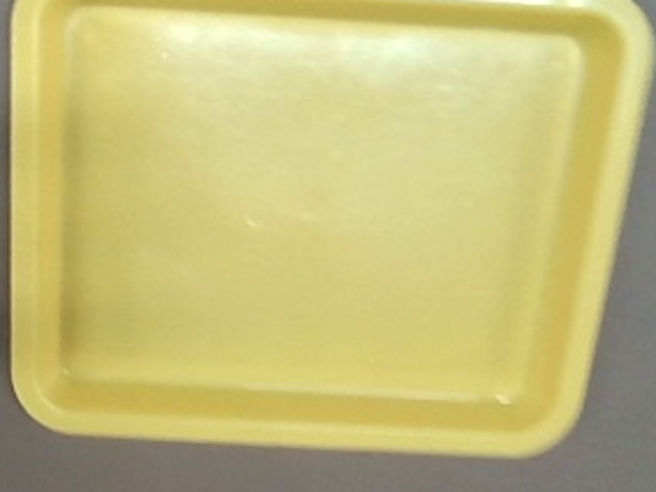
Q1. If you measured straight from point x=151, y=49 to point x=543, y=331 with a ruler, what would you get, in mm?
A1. They're about 281 mm apart.

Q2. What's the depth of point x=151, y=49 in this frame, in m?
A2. That's 0.489 m.

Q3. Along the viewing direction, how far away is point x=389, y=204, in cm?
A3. About 52.8 cm from the camera.

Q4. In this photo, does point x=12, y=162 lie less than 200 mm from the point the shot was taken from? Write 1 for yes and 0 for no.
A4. 0

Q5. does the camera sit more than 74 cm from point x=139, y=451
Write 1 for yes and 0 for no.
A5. 0

